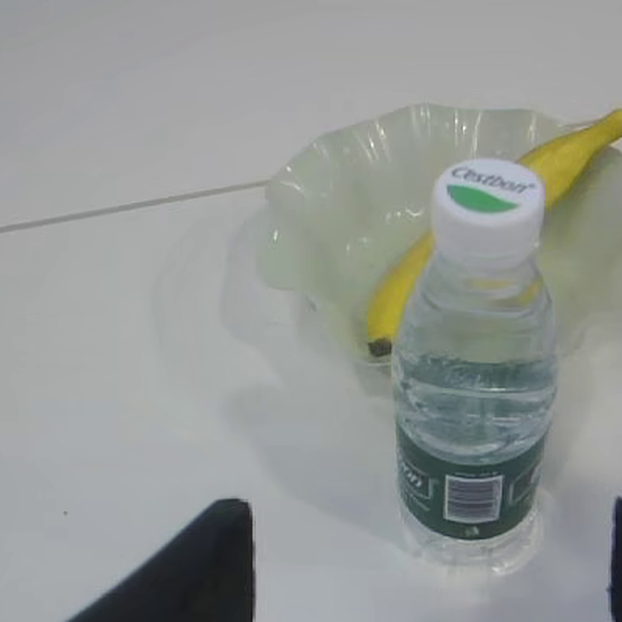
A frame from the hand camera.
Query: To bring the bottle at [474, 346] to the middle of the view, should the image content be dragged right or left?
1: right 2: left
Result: 2
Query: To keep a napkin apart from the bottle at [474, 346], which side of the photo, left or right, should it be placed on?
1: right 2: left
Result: 2
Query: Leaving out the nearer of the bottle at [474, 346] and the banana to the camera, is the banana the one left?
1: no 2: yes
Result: 2
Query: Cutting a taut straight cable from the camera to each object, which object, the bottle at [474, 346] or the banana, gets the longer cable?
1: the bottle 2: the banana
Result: 2
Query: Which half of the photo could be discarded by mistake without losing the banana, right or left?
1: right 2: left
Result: 2
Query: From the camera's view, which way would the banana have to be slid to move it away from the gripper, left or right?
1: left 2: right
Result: 2
